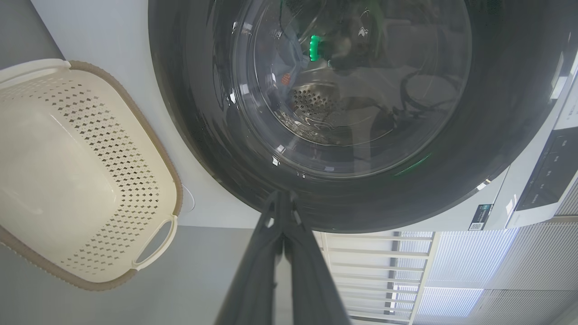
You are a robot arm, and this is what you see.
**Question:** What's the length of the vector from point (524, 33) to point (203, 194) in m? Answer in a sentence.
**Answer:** I'd say 0.519 metres.

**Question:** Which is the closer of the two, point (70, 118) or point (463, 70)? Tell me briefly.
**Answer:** Going with point (463, 70).

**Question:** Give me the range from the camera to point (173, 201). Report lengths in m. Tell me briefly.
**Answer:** About 0.425 metres.

